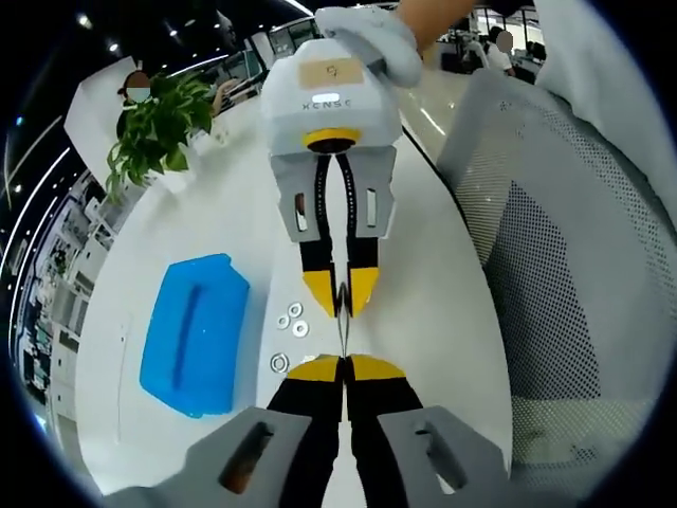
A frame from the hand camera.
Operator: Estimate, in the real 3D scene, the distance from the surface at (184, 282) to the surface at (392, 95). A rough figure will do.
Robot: 31 centimeters
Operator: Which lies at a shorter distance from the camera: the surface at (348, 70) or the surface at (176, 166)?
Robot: The surface at (348, 70), it seems.
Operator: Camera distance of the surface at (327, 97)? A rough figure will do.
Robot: It's roughly 7 centimeters from the lens.
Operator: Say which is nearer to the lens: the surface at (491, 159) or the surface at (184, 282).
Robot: The nearer one is the surface at (491, 159).
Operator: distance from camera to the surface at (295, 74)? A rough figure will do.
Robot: That's 7 centimeters.
